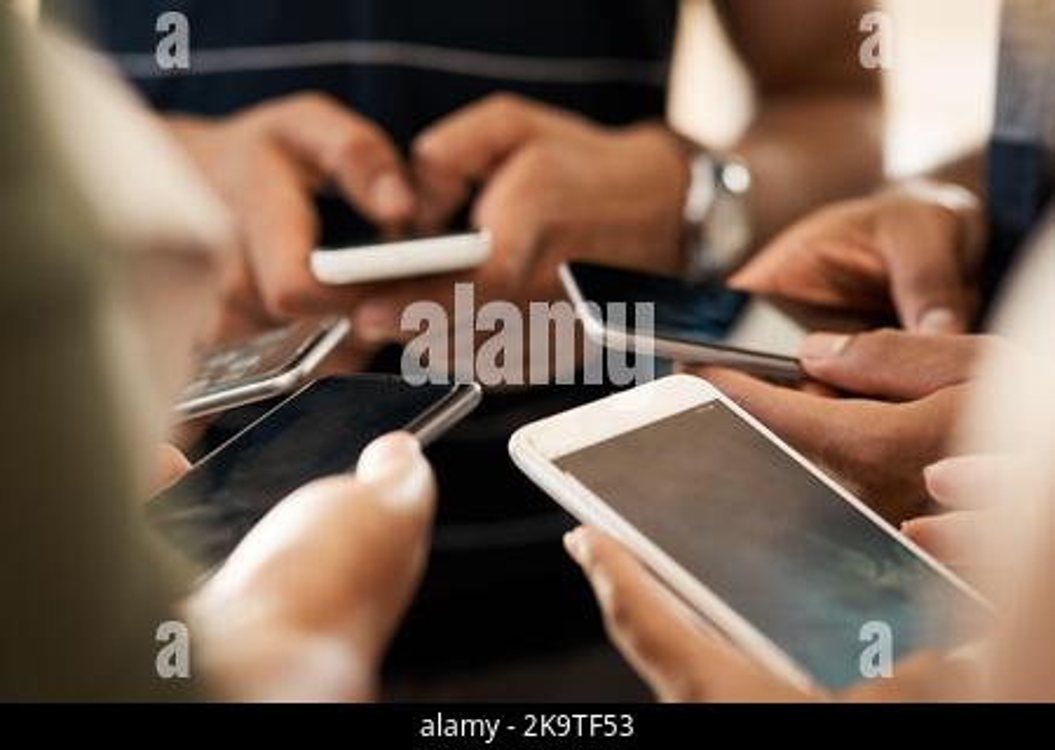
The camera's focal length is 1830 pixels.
Q1. Find the depth of the black smartphone near (296, 455). Use a full sentence.
A1. The camera is separated from the black smartphone near (296, 455) by 0.532 m.

Q2. Of the smartphone near (746, 530) and the wristwatch, which is a longer way from the camera? Use a full sentence.
A2. Comparing how far the smartphone near (746, 530) and the wristwatch are from the camera, the farther is the wristwatch.

